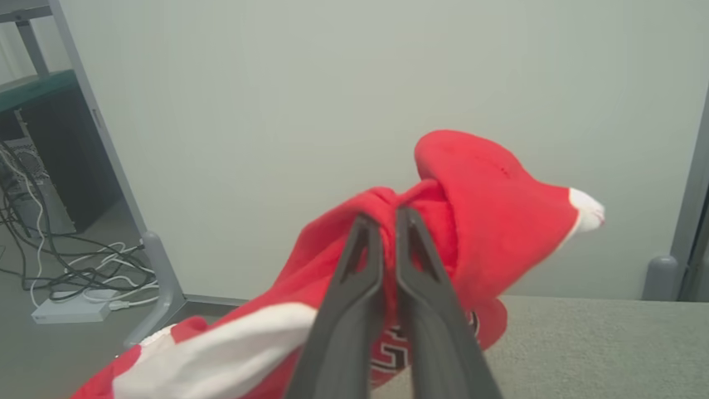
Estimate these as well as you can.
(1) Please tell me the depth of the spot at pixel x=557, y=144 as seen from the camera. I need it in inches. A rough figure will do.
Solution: I'd estimate 22 inches.
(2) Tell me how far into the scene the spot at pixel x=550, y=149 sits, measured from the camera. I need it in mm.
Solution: 562 millimeters.
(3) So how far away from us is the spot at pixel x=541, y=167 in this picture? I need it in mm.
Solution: The camera is 579 millimeters from the spot at pixel x=541, y=167.
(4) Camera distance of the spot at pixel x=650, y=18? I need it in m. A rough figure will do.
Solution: The depth is 0.45 meters.
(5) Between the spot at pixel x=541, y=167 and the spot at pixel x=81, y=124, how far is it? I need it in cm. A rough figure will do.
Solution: Straight line: 155 centimeters.
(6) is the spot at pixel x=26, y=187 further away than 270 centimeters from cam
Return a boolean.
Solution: false
